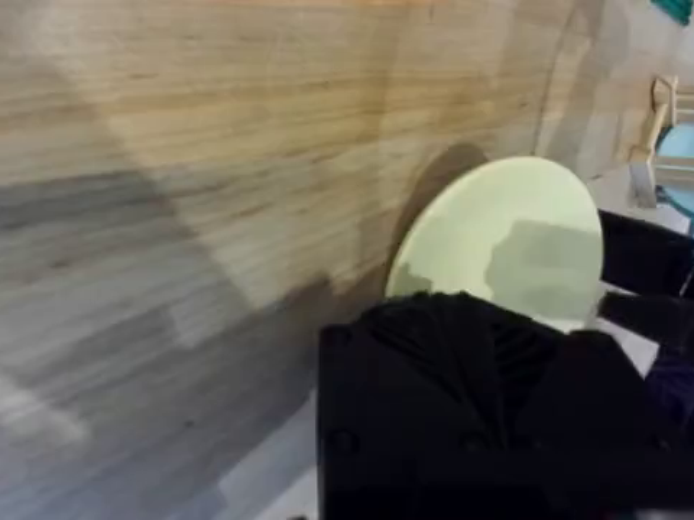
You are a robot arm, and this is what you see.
- Check whether the distance from the camera to pixel (242, 20) is below 30 centimetres. Format: JSON
- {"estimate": true}
- Depth check: is the rack at (683, 111) in front of the plate at (505, 230) from the camera's point of view? Format: JSON
- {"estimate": false}
- Camera-to-pixel (234, 425) range? Measure in cm. Format: JSON
- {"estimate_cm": 15.0}
- Let me know the depth of pixel (10, 46). Measure in cm. Format: JSON
- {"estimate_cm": 8.5}
- How far is pixel (389, 74) from me, looking through this camera? Measure in cm. Format: JSON
- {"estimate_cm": 17.4}
- Distance of pixel (259, 322) from camera < 11 centimetres? Format: JSON
- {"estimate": false}
- Pixel (138, 249) is it farther from camera than pixel (339, 204)? Format: JSON
- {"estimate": false}
